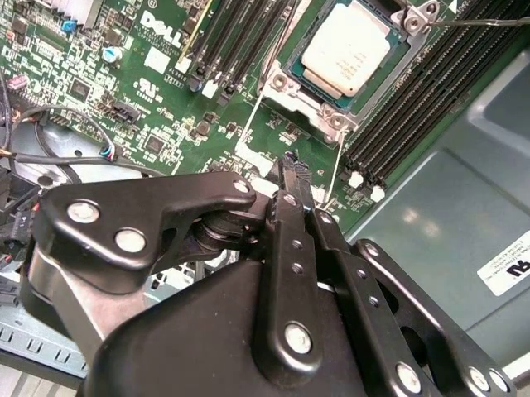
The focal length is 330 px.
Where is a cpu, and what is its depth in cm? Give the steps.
Location: (352, 45)
Endpoints: (318, 30), (375, 70)
Size in the image = sqrt((375 - 318)**2 + (70 - 30)**2) = 70 px
Real size ~ 4.2 cm
Distance = focal length * real size / size in the image = 330 * 4.2 / 70 = 19.8 cm
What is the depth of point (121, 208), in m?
0.08
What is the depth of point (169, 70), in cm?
20.9
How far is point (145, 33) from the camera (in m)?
0.20
